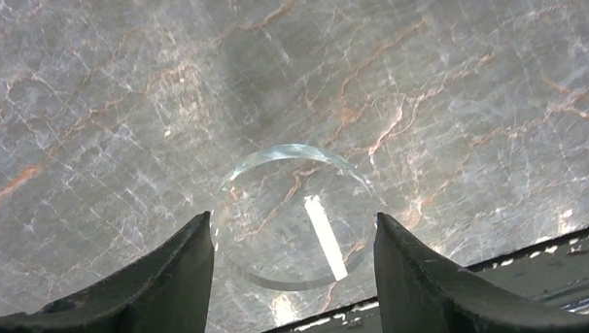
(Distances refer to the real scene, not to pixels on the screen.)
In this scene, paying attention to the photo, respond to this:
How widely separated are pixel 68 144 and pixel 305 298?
18.3cm

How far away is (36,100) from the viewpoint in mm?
235

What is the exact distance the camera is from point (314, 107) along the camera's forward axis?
0.814 feet

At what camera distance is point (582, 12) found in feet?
0.789

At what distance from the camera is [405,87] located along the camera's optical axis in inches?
9.77

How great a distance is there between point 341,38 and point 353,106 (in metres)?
0.040

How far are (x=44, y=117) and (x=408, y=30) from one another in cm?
21.2

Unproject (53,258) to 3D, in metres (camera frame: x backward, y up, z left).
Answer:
(-0.270, -0.059, 0.154)

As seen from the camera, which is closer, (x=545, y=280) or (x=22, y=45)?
(x=22, y=45)

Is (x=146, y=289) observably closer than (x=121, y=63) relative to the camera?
Yes

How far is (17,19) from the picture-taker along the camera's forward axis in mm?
220

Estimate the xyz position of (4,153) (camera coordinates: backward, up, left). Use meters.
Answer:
(-0.244, 0.007, 0.168)

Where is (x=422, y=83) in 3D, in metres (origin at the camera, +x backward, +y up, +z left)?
(-0.248, 0.049, -0.076)

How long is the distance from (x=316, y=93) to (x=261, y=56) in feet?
0.123

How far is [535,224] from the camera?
29.0 cm

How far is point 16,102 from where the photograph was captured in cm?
23.4

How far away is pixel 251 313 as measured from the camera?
297 millimetres

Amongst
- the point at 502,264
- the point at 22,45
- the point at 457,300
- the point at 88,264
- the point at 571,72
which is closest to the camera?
the point at 457,300

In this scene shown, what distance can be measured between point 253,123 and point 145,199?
0.083 m

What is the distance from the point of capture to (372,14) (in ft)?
0.762

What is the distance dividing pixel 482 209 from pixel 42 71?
281 mm

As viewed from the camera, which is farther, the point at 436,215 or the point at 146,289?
the point at 436,215

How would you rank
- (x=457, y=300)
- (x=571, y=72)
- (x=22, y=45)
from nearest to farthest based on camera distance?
(x=457, y=300), (x=22, y=45), (x=571, y=72)
